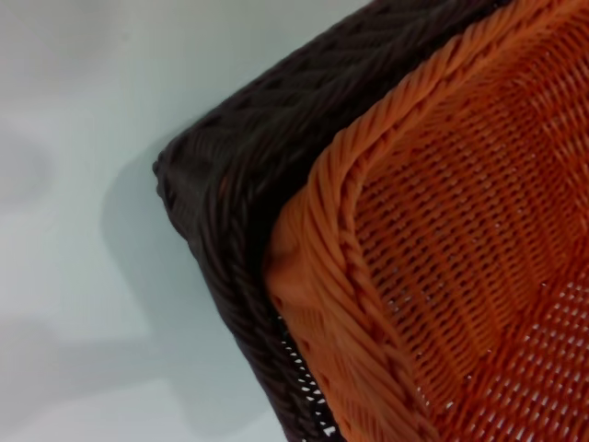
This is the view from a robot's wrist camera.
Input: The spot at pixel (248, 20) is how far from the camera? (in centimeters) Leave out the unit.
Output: 28.1
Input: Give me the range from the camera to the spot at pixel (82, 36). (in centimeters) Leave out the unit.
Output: 24.1
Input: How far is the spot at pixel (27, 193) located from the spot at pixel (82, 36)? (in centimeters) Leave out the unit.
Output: 7.2
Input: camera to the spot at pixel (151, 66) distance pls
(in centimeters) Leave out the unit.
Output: 26.1
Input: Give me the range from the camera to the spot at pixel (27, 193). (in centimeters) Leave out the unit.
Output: 24.5
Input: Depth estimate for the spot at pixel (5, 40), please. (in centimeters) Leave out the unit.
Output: 22.4
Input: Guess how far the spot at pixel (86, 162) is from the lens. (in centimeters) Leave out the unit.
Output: 25.5
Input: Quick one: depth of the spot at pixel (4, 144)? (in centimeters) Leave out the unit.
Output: 23.6
